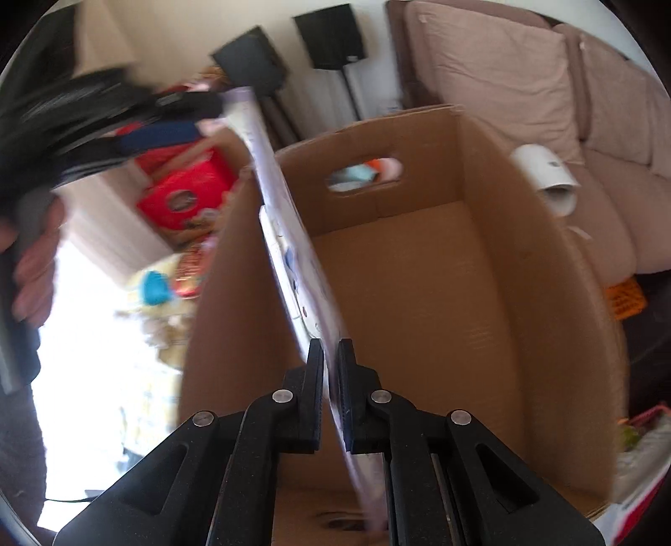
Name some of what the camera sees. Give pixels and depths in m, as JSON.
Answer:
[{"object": "cardboard box", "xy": [545, 294], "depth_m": 0.136}]

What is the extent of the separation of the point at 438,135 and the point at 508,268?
0.506ft

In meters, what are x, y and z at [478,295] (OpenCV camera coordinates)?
(0.151, 0.016, 0.229)

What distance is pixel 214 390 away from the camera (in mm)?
165

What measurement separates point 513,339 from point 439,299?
0.089 m

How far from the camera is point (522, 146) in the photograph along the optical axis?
1.584 feet

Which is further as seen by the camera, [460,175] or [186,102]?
[460,175]

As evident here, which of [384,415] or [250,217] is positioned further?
[250,217]

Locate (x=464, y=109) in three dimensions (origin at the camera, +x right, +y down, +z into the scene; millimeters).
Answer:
(136, -170, 191)

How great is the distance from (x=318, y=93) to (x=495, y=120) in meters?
0.635

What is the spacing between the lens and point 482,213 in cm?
23.5

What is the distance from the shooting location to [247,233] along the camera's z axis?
250mm

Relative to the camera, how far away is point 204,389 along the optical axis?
15.7 centimetres

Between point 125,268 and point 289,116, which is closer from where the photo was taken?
point 125,268

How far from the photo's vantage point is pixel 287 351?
27.2 cm

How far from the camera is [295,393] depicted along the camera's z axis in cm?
7.9

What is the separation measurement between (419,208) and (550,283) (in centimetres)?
20.5

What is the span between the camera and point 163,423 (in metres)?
0.286
